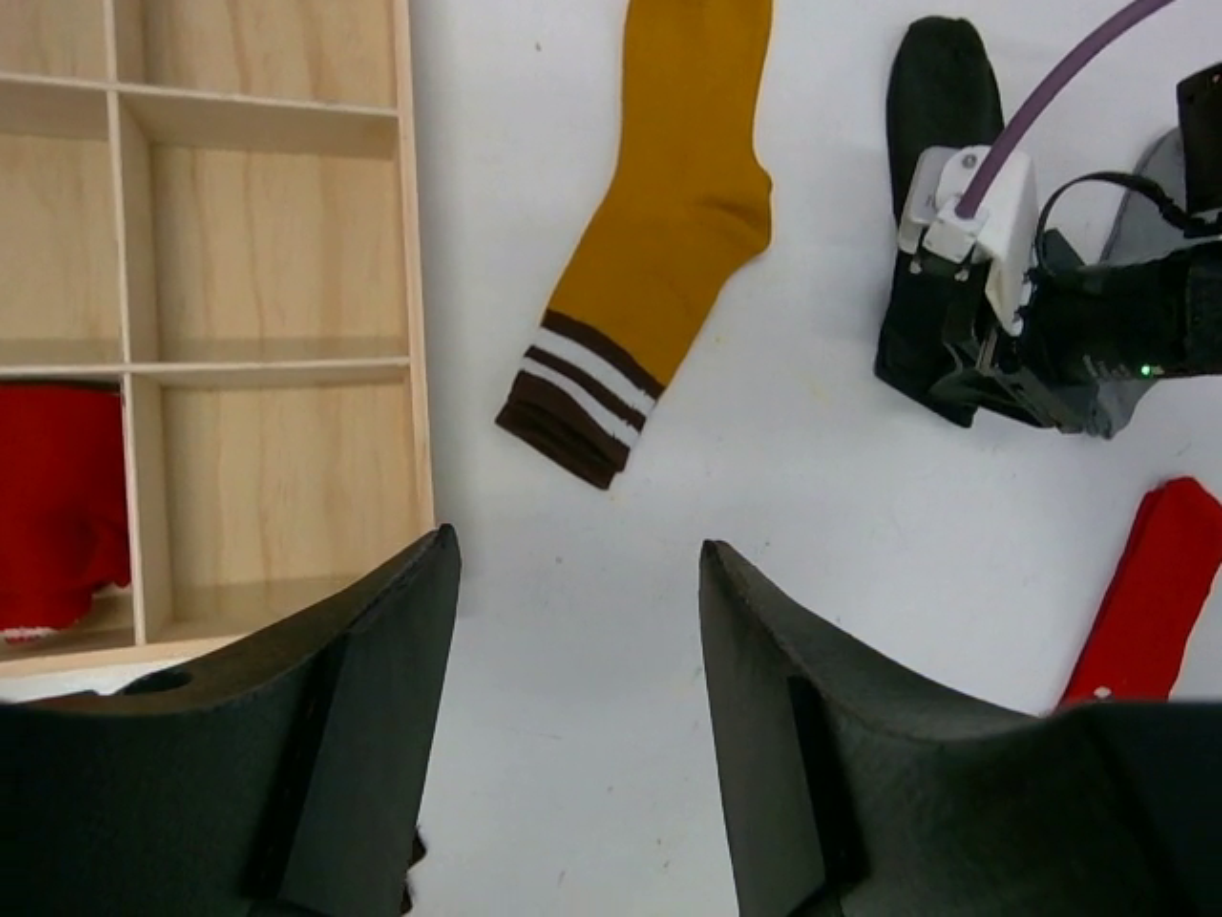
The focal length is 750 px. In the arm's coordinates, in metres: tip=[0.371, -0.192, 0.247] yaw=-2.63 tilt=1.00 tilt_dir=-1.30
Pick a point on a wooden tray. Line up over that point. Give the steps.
Wooden tray: at (210, 239)
Going straight down, the gripper lands at: (431, 529)
Gap right in the image ≈ -0.103 m
Gap up in the image ≈ 0.130 m
Image right, in the arm's axes = (cos(yaw), sin(yaw)) = (cos(-2.63), sin(-2.63)) = (-0.872, -0.490)
Image up, in the arm's axes = (-sin(yaw), cos(yaw)) = (0.490, -0.872)
Move = gap right · image right + gap up · image up = -0.103 · (-0.872, -0.490) + 0.130 · (0.490, -0.872) = (0.154, -0.063) m
Goal = tip + move = (0.371, -0.192) + (0.154, -0.063) = (0.525, -0.255) m
Distance to move = √(0.154² + (-0.063)²) = 0.166 m
Lined up before moving (within 0.02 m)? 0.166 ≥ 0.02, so no
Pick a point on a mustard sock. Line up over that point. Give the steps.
Mustard sock: at (680, 220)
Going straight down, the gripper lands at: (431, 529)
Gap right in the image ≈ 0.124 m
Gap up in the image ≈ 0.168 m
Image right, in the arm's axes = (cos(yaw), sin(yaw)) = (cos(-2.63), sin(-2.63)) = (-0.872, -0.490)
Image up, in the arm's axes = (-sin(yaw), cos(yaw)) = (0.490, -0.872)
Move = gap right · image right + gap up · image up = 0.124 · (-0.872, -0.490) + 0.168 · (0.490, -0.872) = (-0.026, -0.207) m
Goal = tip + move = (0.371, -0.192) + (-0.026, -0.207) = (0.345, -0.399) m
Distance to move = √((-0.026)² + (-0.207)²) = 0.209 m
Lined up before moving (within 0.02 m)? 0.209 ≥ 0.02, so no
